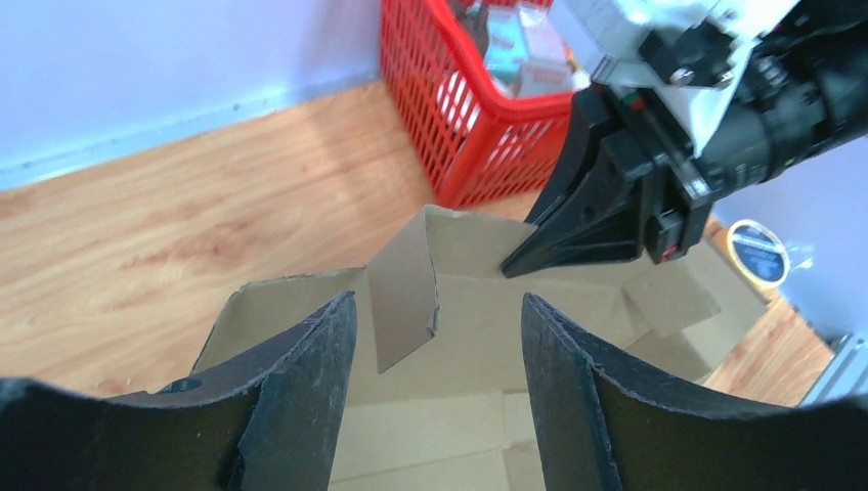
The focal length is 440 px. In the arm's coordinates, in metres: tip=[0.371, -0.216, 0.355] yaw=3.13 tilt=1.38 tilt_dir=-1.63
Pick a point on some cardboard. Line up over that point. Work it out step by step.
Cardboard: pixel (438, 423)
Spot straight below the gripper: (417, 333)
Offset right in the picture ≈ 0.071 m
Offset up in the picture ≈ -0.004 m
Picture right, in the arm's axes = (cos(yaw), sin(yaw)) = (cos(3.13), sin(3.13)) = (-1.000, 0.012)
Picture up, in the arm's axes = (-sin(yaw), cos(yaw)) = (-0.012, -1.000)
Move = offset right × picture right + offset up × picture up = 0.071 × (-1.000, 0.012) + (-0.004) × (-0.012, -1.000) = (-0.071, 0.005) m
Goal = tip + move = (0.371, -0.216) + (-0.071, 0.005) = (0.300, -0.211) m
Distance to move = √((-0.071)² + 0.005²) = 0.071 m
Lined up already (within 0.02 m)? 0.071 ≥ 0.02, so no
